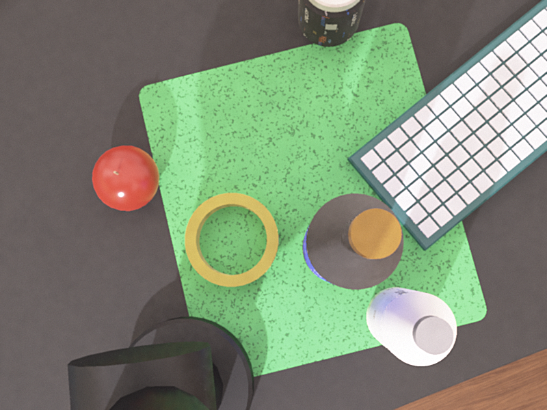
<question>does the camera sit more than 100 cm from the surface at x=194, y=236
(Y/N)</question>
<answer>N</answer>
<question>does the camera sit more than 28 cm from the bottle located at x=412, y=324
(Y/N)</question>
<answer>Y</answer>
<question>does the camera sit more than 93 cm from the keyboard located at x=464, y=134
(Y/N)</question>
<answer>N</answer>
<question>does the camera sit more than 45 cm from the surface at x=347, y=362
(Y/N)</question>
<answer>Y</answer>
<question>does the camera sit more than 30 cm from the surface at x=312, y=211
(Y/N)</question>
<answer>Y</answer>
<question>does the camera sit more than 30 cm from the surface at x=61, y=381
(Y/N)</question>
<answer>Y</answer>
